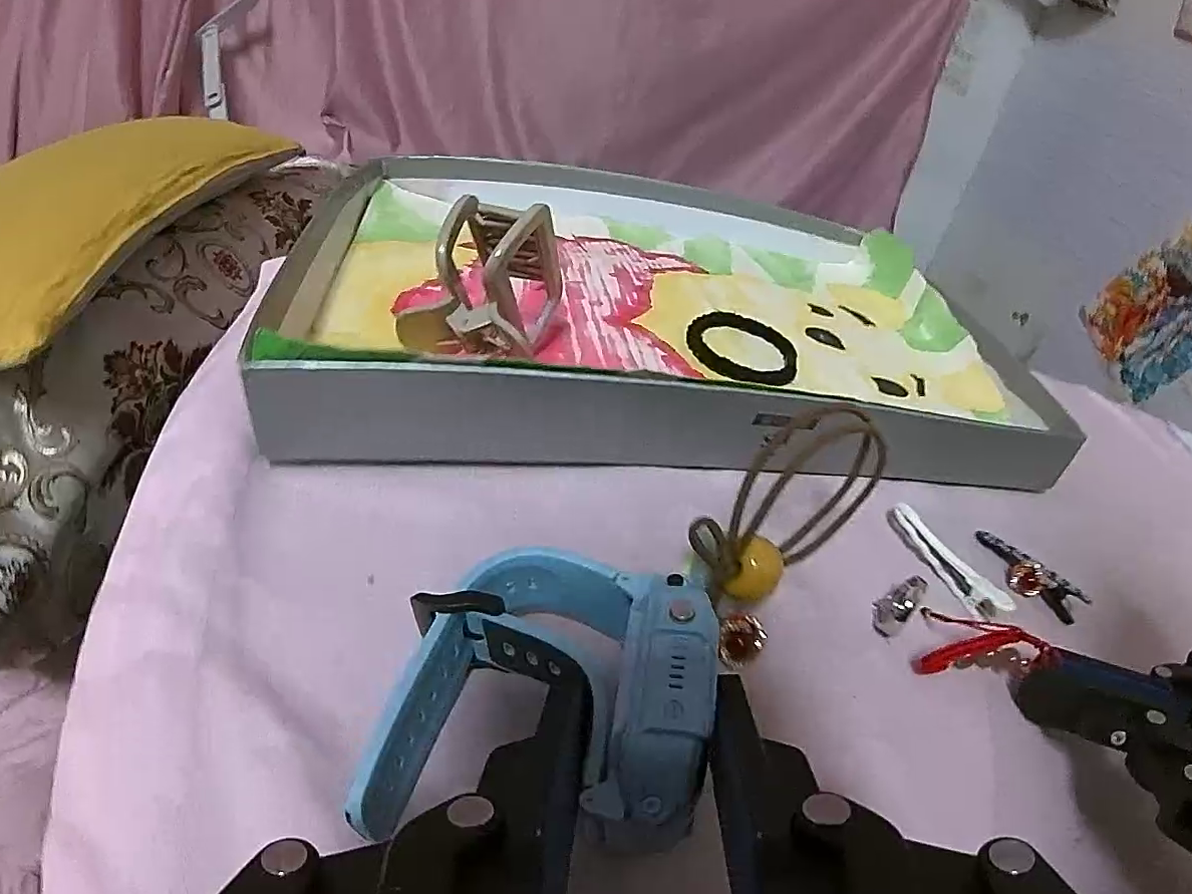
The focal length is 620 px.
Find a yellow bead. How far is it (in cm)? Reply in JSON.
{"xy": [751, 567], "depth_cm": 15.6}
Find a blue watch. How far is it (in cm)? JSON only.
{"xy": [655, 682], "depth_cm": 10.6}
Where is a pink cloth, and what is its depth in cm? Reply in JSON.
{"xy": [274, 542], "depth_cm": 14.6}
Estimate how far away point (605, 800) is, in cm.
10.4
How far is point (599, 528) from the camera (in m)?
0.179
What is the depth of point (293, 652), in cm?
12.8
